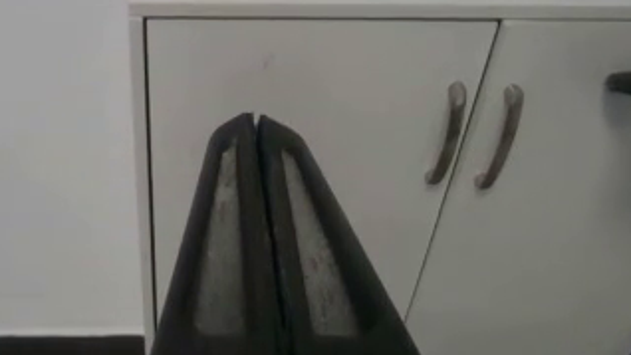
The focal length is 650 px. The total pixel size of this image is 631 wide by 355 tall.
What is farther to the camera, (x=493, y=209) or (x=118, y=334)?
(x=118, y=334)

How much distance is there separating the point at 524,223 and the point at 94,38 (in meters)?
0.42

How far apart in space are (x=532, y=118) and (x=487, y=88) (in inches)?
1.78

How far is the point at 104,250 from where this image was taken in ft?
2.63

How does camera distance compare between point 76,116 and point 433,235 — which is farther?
point 76,116

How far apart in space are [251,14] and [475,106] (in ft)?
0.55

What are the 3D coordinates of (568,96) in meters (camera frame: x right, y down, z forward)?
(0.164, -0.054, 0.467)

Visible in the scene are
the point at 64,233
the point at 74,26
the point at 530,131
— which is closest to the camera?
the point at 530,131

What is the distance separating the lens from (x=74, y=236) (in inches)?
30.68

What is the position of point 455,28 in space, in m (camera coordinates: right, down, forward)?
(0.082, -0.091, 0.415)

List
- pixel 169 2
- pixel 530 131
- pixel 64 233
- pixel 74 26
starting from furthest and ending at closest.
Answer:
pixel 64 233 → pixel 74 26 → pixel 530 131 → pixel 169 2

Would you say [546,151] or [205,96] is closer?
[205,96]

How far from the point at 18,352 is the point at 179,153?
0.62m

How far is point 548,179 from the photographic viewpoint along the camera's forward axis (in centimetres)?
51.1

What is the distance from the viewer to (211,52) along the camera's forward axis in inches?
15.09

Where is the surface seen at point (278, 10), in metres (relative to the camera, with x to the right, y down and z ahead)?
(-0.022, -0.097, 0.379)

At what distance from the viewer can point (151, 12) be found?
14.11 inches

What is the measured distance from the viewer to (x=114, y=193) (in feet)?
2.46

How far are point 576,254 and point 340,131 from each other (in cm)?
24.7

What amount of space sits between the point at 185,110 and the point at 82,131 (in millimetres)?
333

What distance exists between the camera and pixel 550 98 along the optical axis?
46.5 cm

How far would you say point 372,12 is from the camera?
396 mm

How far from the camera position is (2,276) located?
2.619 feet
